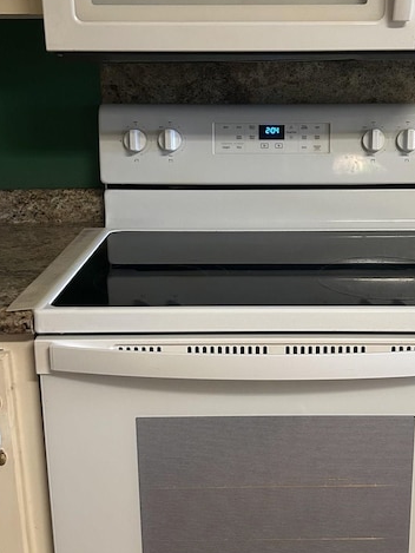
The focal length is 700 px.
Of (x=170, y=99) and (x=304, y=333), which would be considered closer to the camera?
(x=304, y=333)

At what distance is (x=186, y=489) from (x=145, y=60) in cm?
78

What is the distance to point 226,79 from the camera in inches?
60.4

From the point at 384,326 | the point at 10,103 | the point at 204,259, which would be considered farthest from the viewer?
the point at 10,103

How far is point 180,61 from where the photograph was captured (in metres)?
1.49

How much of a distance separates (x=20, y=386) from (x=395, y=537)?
2.16 ft

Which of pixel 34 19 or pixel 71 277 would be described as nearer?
pixel 71 277

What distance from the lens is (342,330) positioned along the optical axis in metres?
1.07

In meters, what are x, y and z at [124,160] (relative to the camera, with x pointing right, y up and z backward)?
(-0.18, 0.25, -1.52)

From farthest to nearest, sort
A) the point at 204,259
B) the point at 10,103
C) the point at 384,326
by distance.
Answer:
1. the point at 10,103
2. the point at 204,259
3. the point at 384,326

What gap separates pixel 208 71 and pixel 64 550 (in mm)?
985

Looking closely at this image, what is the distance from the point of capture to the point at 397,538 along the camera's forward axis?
1151mm

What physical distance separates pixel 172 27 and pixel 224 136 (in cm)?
34

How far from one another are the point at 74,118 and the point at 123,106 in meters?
0.16

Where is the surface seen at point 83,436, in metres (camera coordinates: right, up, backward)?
(-0.20, -0.26, -1.15)

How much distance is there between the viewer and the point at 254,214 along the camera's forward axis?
60.0 inches

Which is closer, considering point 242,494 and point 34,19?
point 242,494

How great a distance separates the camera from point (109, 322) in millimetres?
1102

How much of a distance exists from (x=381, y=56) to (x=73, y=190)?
77 cm

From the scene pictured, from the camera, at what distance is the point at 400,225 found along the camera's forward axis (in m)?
1.51

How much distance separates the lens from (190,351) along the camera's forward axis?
3.58ft

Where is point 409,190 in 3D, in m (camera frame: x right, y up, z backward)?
(0.44, 0.19, -1.49)

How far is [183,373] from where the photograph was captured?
1.07m
